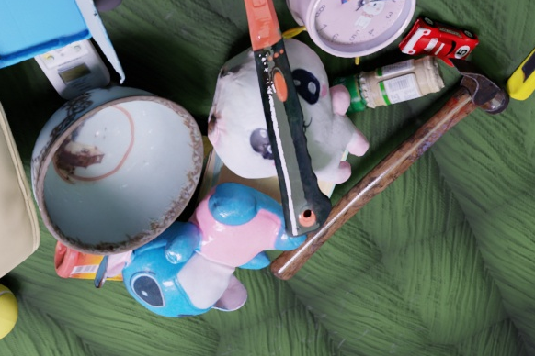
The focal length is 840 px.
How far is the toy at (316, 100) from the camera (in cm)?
81.8
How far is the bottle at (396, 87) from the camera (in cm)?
85.9
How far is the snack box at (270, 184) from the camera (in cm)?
93.4
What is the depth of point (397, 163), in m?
0.92
